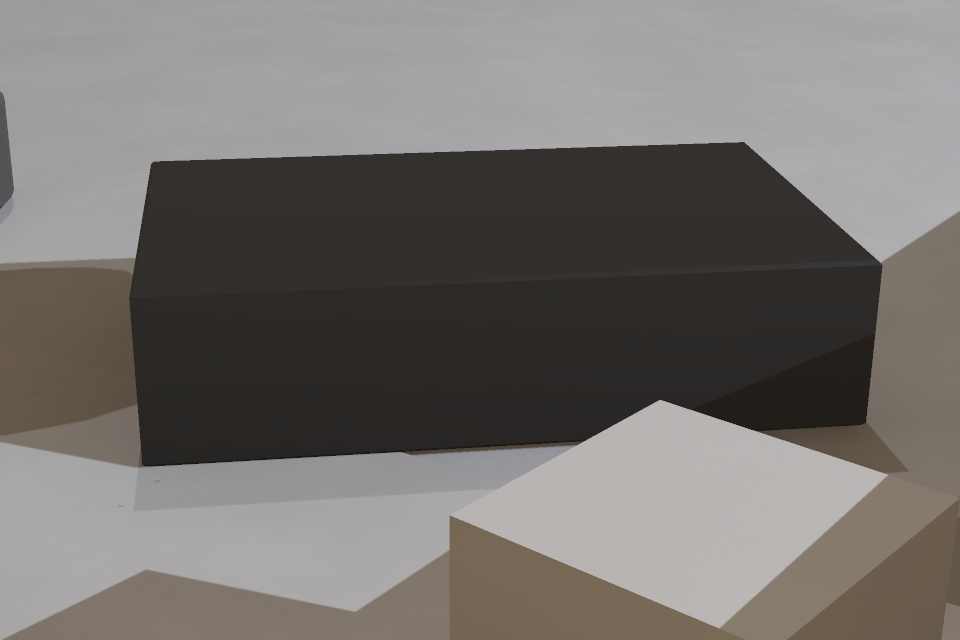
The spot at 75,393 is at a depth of 33.9 cm.
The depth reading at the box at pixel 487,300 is 30.4 cm.
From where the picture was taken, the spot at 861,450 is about 31.9 cm away.
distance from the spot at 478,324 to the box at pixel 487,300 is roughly 0.5 cm
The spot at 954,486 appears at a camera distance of 30.5 cm.
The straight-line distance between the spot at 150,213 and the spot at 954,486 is 17.2 cm.
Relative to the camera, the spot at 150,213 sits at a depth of 33.8 cm.
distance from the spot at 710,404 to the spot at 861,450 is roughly 3.2 cm
